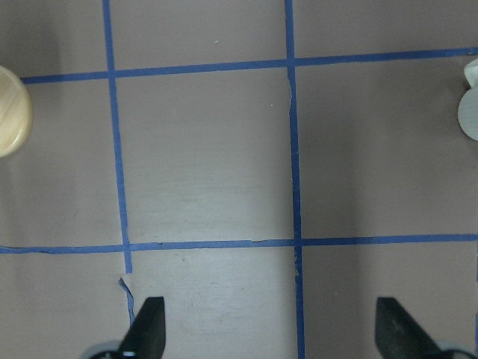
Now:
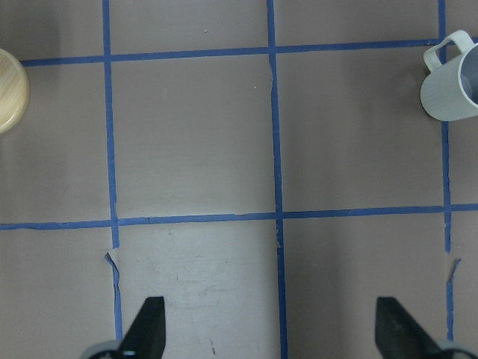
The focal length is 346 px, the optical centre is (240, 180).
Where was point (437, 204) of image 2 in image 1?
[469, 232]
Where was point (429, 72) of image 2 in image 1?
[469, 87]
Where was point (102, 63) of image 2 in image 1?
[106, 80]
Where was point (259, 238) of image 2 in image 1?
[276, 265]
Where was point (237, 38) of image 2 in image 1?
[252, 50]
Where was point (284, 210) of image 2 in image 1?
[302, 237]
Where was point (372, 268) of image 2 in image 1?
[396, 297]
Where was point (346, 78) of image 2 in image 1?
[374, 93]
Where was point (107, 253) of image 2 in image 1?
[120, 279]
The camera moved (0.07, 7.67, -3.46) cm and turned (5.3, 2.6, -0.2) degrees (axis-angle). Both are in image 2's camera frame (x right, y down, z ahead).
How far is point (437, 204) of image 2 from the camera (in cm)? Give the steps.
Same point in image 1: (469, 232)
Lens distortion: small
With the camera's turn undone = (469, 232) rotated by (-5.3, -2.6, 0.2) degrees = (451, 264)
Parallax in y = 264 - 204 = 60 px
Pixels from centre = 264 - 180 = 84 px
Depth = (focal length × move down - pixels from centre × move ahead) / parallax = (346 × 7.67 - 84 × (-3.46)) / 60 = (2653.82 - (-290.64)) / 60 = 2944.46 / 60 = 49.1 cm
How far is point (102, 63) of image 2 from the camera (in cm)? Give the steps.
Same point in image 1: (106, 80)
Lens distortion: small
With the camera's turn undone = (106, 80) rotated by (-5.3, -2.6, 0.2) degrees = (91, 112)
Parallax in y = 112 - 63 = 49 px
Pixels from centre = 112 - 180 = -68 px
Depth = (focal length × move down - pixels from centre × move ahead) / parallax = (346 × 7.67 - (-68) × (-3.46)) / 49 = (2653.82 - 235.28) / 49 = 2418.54 / 49 = 49.4 cm
